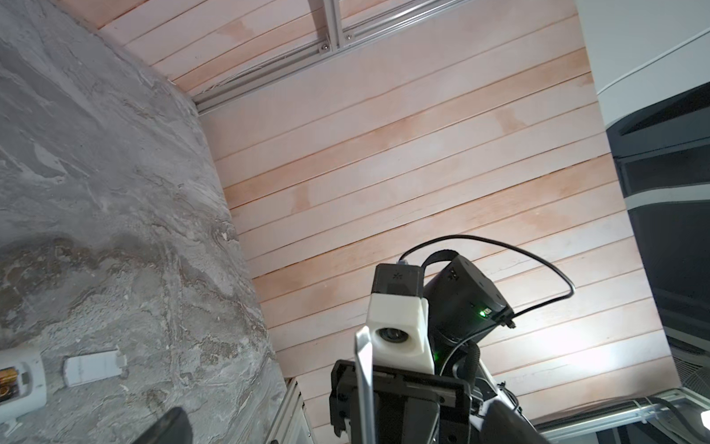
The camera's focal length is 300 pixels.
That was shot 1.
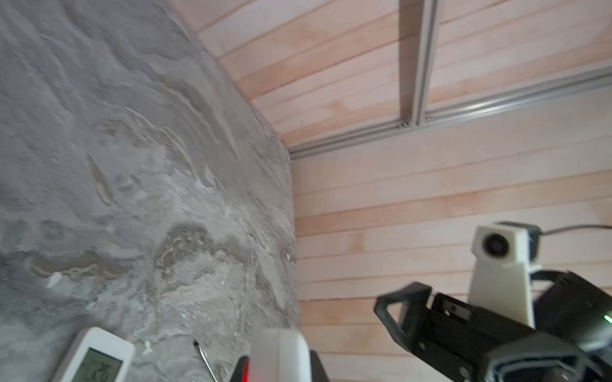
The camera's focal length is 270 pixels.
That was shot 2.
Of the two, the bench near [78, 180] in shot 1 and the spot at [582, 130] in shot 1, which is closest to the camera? bench near [78, 180] in shot 1
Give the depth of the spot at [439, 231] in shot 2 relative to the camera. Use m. 0.766
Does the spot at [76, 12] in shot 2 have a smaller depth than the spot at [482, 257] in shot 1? Yes
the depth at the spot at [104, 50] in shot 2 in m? 0.282
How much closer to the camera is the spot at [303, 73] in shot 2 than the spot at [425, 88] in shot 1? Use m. 0.157
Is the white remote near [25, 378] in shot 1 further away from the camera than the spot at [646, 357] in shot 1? No
